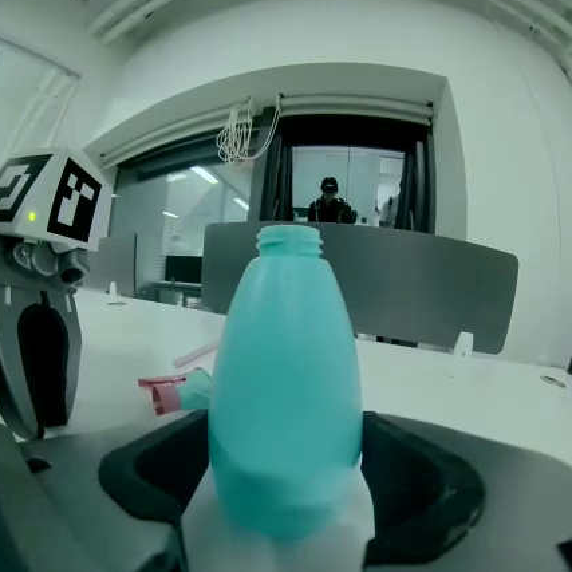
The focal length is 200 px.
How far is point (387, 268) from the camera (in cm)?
39.1
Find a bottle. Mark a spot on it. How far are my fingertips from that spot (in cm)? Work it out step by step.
Where the fingertips would meet: pixel (271, 409), depth ≈ 10.7 cm
Bottle: pixel (284, 409), depth ≈ 6.4 cm
Ahead = object depth - fingertip depth = 6.4 - 10.7 = -4.3 cm
Right of the fingertips ≈ 0.7 cm
Down from the fingertips ≈ -2.1 cm
Straight-line distance = √(ahead² + right² + down²) = √((-4.3)² + 0.7² + (-2.1)²) = 4.8 cm
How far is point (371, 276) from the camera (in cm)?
40.4
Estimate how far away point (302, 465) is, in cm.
6.2
